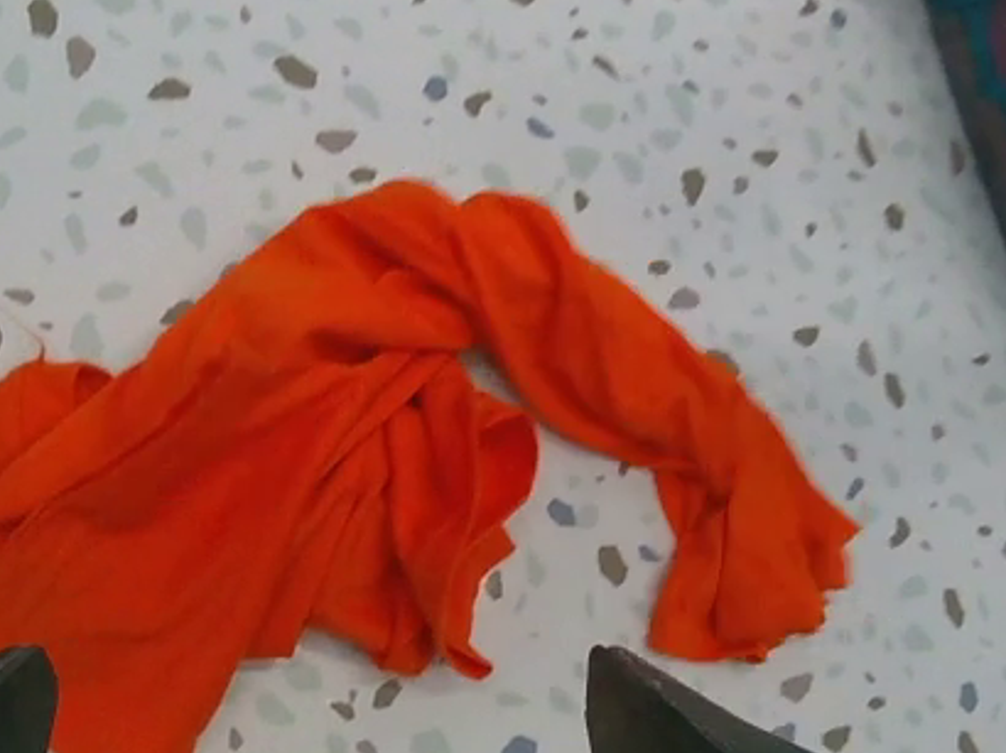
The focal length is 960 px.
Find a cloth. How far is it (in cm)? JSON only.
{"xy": [300, 464], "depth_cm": 33.6}
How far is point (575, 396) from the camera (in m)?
0.426
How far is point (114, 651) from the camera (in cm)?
32.9
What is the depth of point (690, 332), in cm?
47.9
